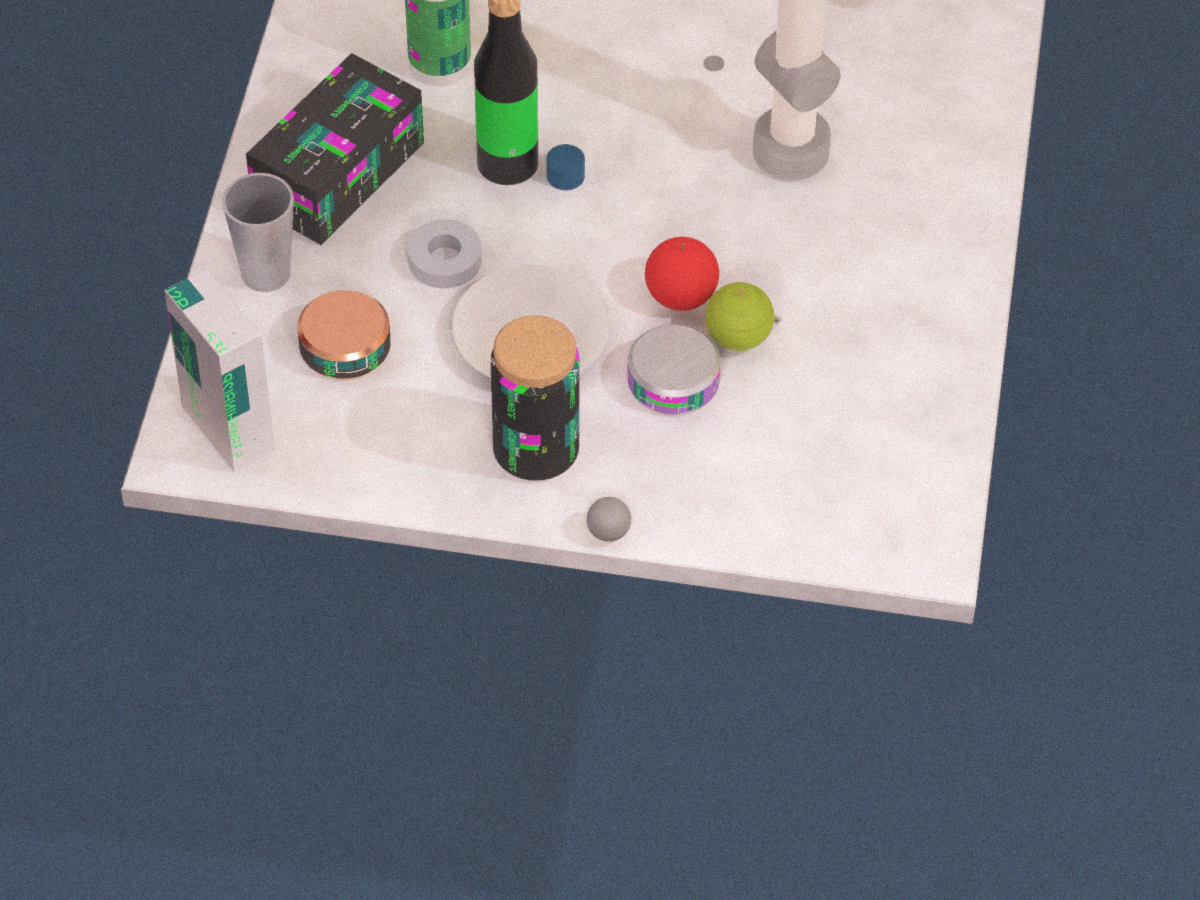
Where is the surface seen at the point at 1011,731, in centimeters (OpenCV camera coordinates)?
(44.8, 30.6, 358.7)

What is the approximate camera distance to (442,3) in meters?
3.177

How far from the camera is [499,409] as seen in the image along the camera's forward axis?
2.910 metres

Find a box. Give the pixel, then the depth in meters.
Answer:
[220,369], 2.859 meters

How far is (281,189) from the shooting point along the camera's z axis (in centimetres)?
305.7

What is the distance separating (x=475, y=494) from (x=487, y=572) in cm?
75.1

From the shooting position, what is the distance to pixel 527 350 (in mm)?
2873

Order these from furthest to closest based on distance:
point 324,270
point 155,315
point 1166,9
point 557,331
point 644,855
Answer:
1. point 1166,9
2. point 155,315
3. point 644,855
4. point 324,270
5. point 557,331

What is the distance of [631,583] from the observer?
145.75 inches

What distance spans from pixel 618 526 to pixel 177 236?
1.263 metres

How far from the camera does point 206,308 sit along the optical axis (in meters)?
2.876

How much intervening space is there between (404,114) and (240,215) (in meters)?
0.196

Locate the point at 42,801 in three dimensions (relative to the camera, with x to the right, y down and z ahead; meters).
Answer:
(-0.596, 0.376, 3.525)

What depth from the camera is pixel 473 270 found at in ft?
10.207

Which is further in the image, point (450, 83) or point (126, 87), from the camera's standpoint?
point (126, 87)

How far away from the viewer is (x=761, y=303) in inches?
119.37

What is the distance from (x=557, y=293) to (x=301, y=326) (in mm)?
244

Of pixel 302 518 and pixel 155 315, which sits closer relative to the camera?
pixel 302 518
